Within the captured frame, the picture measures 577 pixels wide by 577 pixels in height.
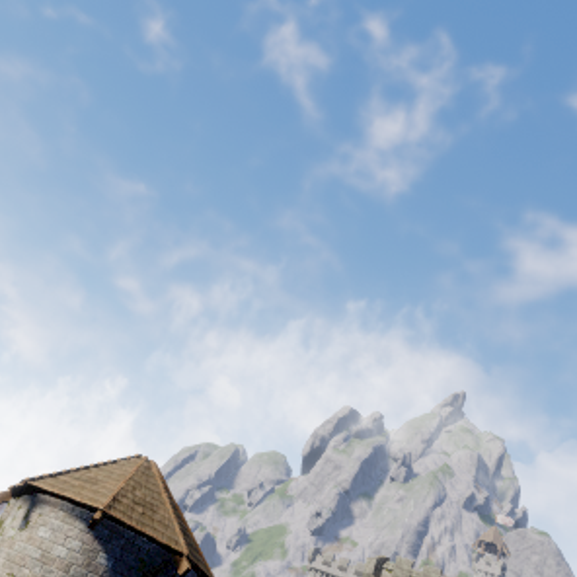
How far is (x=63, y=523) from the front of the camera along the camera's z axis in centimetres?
1521

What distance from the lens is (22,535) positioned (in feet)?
50.2

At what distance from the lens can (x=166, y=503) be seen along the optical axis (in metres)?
17.1

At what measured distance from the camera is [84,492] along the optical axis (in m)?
15.7

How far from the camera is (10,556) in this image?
15.0 meters

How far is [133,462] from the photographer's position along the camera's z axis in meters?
18.2

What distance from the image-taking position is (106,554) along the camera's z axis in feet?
49.1

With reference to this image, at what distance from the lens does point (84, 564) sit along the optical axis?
48.4 ft

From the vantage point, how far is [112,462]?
17.9 m
